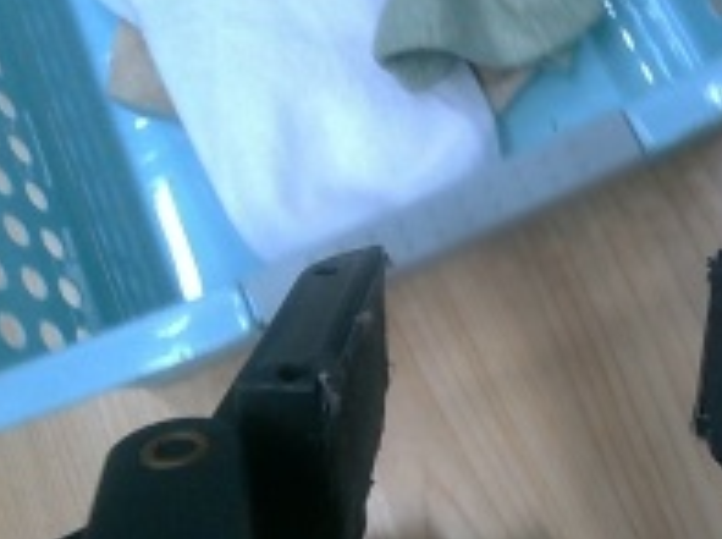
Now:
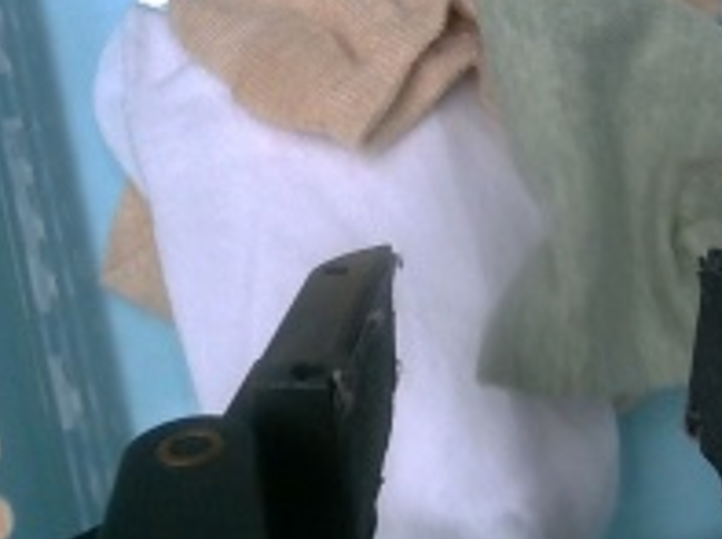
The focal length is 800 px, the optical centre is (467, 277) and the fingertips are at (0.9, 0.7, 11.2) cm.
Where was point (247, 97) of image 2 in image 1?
out of view
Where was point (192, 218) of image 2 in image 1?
[169, 17]
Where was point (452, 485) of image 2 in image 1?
[377, 163]
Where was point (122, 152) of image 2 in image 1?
out of view
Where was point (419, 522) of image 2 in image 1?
[357, 191]
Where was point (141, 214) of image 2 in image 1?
[133, 38]
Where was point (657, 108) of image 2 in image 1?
out of view
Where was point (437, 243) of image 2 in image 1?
[343, 7]
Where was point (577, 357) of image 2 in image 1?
[441, 41]
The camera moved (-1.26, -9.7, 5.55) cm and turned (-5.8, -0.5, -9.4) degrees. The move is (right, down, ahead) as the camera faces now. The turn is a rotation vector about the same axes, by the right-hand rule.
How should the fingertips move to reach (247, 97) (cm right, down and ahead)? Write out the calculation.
In image 1: out of view, so can't triangulate
Estimated depth ≈ 16.0 cm
Right of the camera = (x - centre x) × depth / focal length = (247 - 467) × 16.0 / 800 = -4.4 cm
Down from the camera = (y - centre y) × depth / focal length = (97 - 277) × 16.0 / 800 = -3.6 cm
Offset = (right, down, depth) - fingertips = (-4.4, -3.6, 16.0) - (0.9, 0.7, 11.2) = (-5.3, -4.3, 4.8) cm
Between the fingers? no
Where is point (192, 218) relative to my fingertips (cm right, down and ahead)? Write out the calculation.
In image 1: (169, 17)
Lens distortion: small
With the camera's turn undone = (169, 17) rotated by (5.8, 0.5, 9.4) degrees = (219, -122)
Shift in y = -122 - 218 = -340 px
Pixels from centre = -122 - 277 = -399 px
Depth = (focal length × move down - pixels from centre × move ahead) / shift = (800 × (-9.7) - (-399) × 5.55) / (-340) = (-7760 - (-2214.45)) / (-340) = -5545.55 / (-340) = 16.3 cm
Right of the camera = (x - centre x) × depth / focal length = (192 - 467) × 16.3 / 800 = -5.6 cm
Down from the camera = (y - centre y) × depth / focal length = (218 - 277) × 16.3 / 800 = -1.2 cm
Offset = (right, down, depth) - fingertips = (-5.6, -1.2, 16.3) - (0.9, 0.7, 11.2) = (-6.5, -1.9, 5.1) cm
Between the fingers? no
